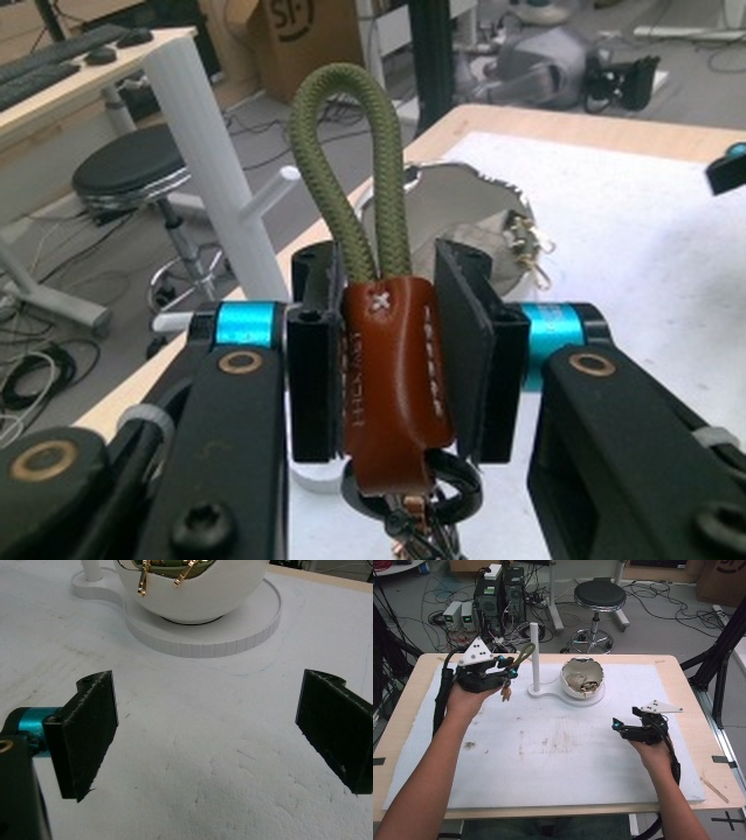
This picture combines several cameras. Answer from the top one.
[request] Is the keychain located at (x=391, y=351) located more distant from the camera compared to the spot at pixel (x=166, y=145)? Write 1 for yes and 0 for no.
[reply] 0
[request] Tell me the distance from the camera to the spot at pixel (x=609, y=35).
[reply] 249.7 cm.
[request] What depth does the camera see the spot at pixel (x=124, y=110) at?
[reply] 167.2 cm.
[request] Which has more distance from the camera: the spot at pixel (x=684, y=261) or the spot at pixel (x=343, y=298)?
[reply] The spot at pixel (x=684, y=261).
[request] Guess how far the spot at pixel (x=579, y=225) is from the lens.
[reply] 46.8 cm.
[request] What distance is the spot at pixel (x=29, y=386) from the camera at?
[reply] 132.5 cm.
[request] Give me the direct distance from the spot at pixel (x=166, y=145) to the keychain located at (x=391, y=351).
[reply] 112.7 cm.
